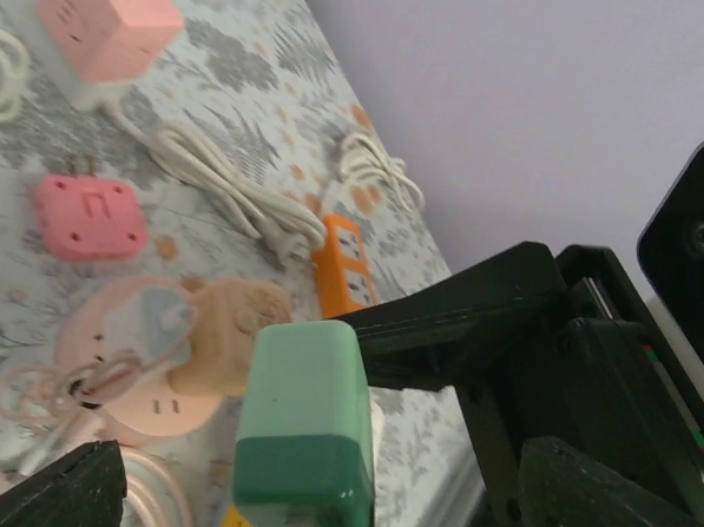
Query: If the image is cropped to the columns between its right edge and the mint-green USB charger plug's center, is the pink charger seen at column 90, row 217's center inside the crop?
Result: no
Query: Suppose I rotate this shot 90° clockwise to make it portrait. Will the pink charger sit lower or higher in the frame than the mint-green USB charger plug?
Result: higher
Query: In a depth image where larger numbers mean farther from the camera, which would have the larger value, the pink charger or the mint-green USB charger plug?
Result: the pink charger
